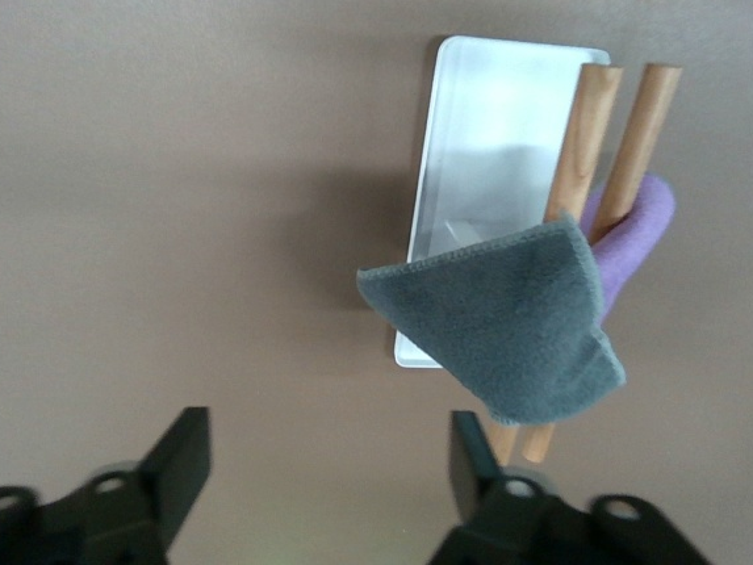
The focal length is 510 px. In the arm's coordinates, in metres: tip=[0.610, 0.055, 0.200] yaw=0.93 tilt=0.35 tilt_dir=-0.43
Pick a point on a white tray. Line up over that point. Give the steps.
White tray: pixel (500, 104)
Where the gripper would land: (323, 223)
Offset right in the picture ≈ 0.115 m
Offset up in the picture ≈ 0.077 m
Picture right, in the arm's axes = (cos(yaw), sin(yaw)) = (cos(0.93), sin(0.93)) = (0.598, 0.802)
Picture up, in the arm's axes = (-sin(yaw), cos(yaw)) = (-0.802, 0.598)
Move = offset right × picture right + offset up × picture up = 0.115 × (0.598, 0.802) + 0.077 × (-0.802, 0.598) = (0.007, 0.138) m
Goal = tip + move = (0.610, 0.055) + (0.007, 0.138) = (0.617, 0.193) m
Distance to move = √(0.007² + 0.138²) = 0.138 m
Lined up to begin with (within 0.02 m)? 0.138 ≥ 0.02, so no
